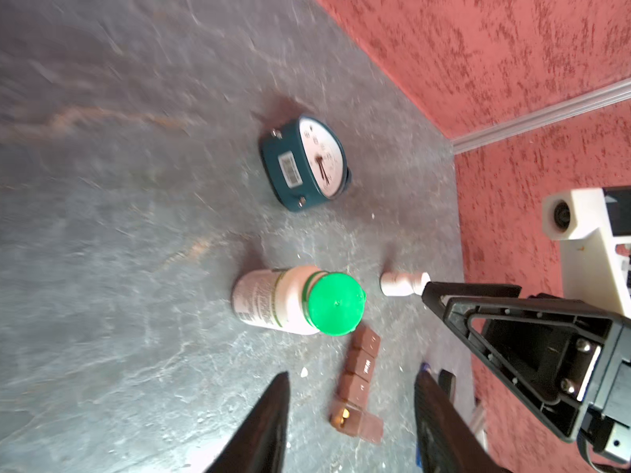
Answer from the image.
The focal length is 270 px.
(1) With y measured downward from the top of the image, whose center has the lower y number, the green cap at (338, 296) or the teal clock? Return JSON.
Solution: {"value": "the teal clock"}
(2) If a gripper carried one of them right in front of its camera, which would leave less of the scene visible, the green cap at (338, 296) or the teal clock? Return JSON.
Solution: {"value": "the teal clock"}
